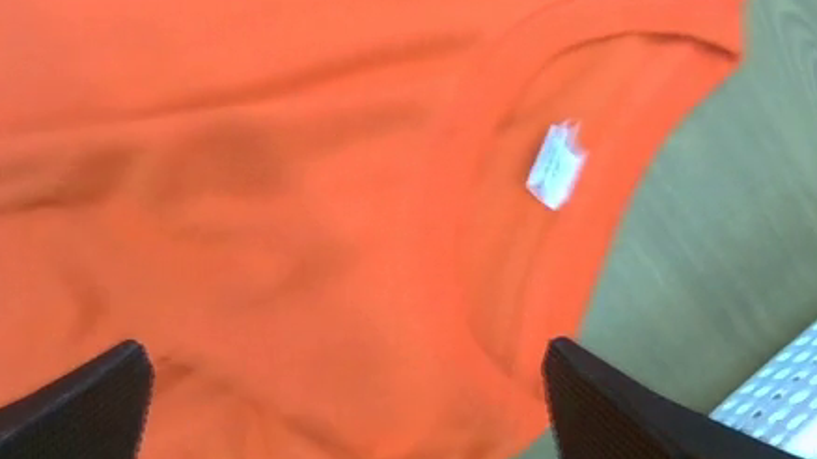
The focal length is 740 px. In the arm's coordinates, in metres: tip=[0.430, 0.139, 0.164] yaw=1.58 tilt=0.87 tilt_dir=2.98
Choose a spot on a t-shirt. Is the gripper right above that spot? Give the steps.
T-shirt: at (209, 86)
Going straight down, the gripper lands at: (288, 301)
Error right in the picture: about -0.029 m
Error up in the picture: about 0.084 m
Picture right, in the arm's axes = (cos(yaw), sin(yaw)) = (cos(1.58), sin(1.58)) = (-0.009, 1.000)
Picture up, in the arm's axes = (-sin(yaw), cos(yaw)) = (-1.000, -0.009)
Move = error right * picture right + error up * picture up = -0.029 * (-0.009, 1.000) + 0.084 * (-1.000, -0.009) = (-0.084, -0.030) m
Target = tip + move = (0.430, 0.139) + (-0.084, -0.030) = (0.346, 0.109) m
Length of the move = sqrt((-0.084)^2 + (-0.030)^2) = 0.089 m
Lined up (within 0.02 m)? 0.089 >= 0.02, so no
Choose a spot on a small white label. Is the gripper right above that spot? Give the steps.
Small white label: at (558, 163)
Going straight down, the gripper lands at: (288, 301)
Error right in the picture: about 0.112 m
Error up in the picture: about 0.055 m
Picture right, in the arm's axes = (cos(yaw), sin(yaw)) = (cos(1.58), sin(1.58)) = (-0.009, 1.000)
Picture up, in the arm's axes = (-sin(yaw), cos(yaw)) = (-1.000, -0.009)
Move = error right * picture right + error up * picture up = 0.112 * (-0.009, 1.000) + 0.055 * (-1.000, -0.009) = (-0.056, 0.112) m
Target = tip + move = (0.430, 0.139) + (-0.056, 0.112) = (0.374, 0.251) m
Length of the move = sqrt((-0.056)^2 + 0.112^2) = 0.125 m
Lined up (within 0.02 m)? 0.125 >= 0.02, so no
